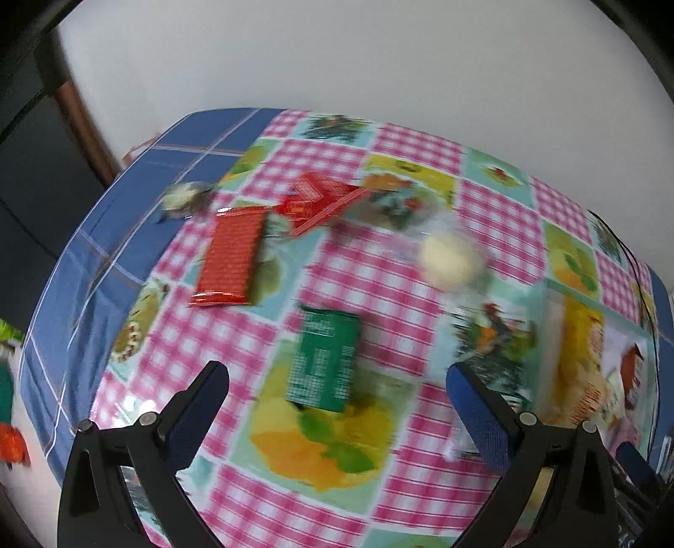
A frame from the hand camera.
Which sits in front relative to the camera, the green snack pack at x=325, y=358 or the long red wafer pack at x=231, y=256?
The green snack pack
Which sits in front relative to the camera, the spot at x=408, y=207 or the red triangular pack at x=321, y=201?
The red triangular pack at x=321, y=201
Which sits in front relative to the camera, the spot at x=136, y=174 or the spot at x=261, y=444?
The spot at x=261, y=444
Which sits in front relative to the camera, the spot at x=166, y=156 or the spot at x=546, y=256?
The spot at x=546, y=256
camera to the spot at x=291, y=152 distance pls
307 mm
Give the depth of the spot at x=514, y=131 relative to the camera.
257 mm
Now find how far the red triangular pack at x=321, y=201 is from the long red wafer pack at x=231, y=256.
98 mm
